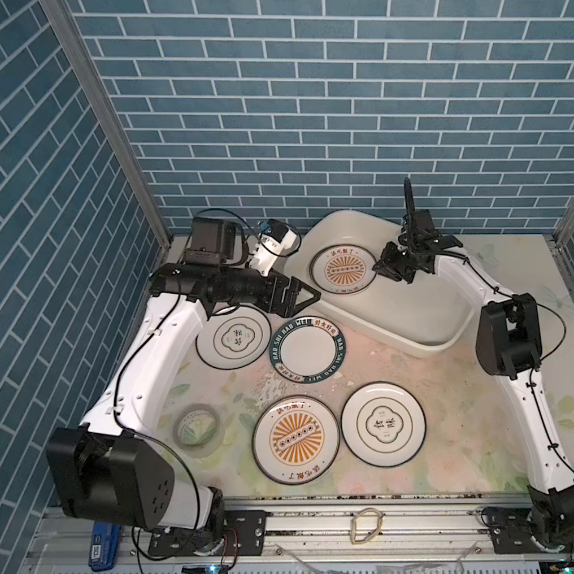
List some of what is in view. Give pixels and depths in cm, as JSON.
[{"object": "green rim plate", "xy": [305, 349], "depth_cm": 99.5}, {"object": "beige rubber band loop", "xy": [369, 509], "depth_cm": 80.0}, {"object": "clear tape roll", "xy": [198, 429], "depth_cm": 87.7}]
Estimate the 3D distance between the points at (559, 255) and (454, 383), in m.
0.582
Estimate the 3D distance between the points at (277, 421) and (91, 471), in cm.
46.1
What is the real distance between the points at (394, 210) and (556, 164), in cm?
43.9
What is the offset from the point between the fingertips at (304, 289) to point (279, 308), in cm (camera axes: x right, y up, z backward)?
-3.2, -2.8, 8.5
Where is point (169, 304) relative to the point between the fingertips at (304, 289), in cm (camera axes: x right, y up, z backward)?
-14.2, -0.9, 24.9
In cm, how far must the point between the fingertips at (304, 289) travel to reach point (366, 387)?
29.2
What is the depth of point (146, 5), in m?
0.801
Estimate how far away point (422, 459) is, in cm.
83.1
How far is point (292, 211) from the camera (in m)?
1.200
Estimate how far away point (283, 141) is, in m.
1.029
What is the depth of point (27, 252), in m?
0.728
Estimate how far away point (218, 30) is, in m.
0.837
